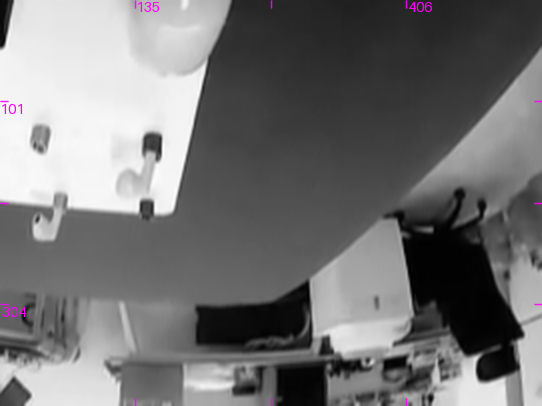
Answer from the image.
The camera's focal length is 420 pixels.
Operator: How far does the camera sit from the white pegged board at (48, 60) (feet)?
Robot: 0.5 ft
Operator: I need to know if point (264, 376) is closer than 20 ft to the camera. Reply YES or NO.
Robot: YES
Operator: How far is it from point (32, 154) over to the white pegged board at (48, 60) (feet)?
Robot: 0.3 ft
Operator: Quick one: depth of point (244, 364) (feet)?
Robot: 8.0 ft
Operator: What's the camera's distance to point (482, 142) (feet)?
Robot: 6.2 ft
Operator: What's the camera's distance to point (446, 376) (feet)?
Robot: 10.5 ft
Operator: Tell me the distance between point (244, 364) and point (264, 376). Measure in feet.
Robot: 0.8 ft
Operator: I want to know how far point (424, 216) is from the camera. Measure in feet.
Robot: 8.6 ft
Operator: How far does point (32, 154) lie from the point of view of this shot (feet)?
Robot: 0.7 ft
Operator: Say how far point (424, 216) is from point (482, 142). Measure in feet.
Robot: 2.7 ft
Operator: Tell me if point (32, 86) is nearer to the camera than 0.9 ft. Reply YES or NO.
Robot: YES
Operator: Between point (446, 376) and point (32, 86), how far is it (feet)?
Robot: 12.5 ft
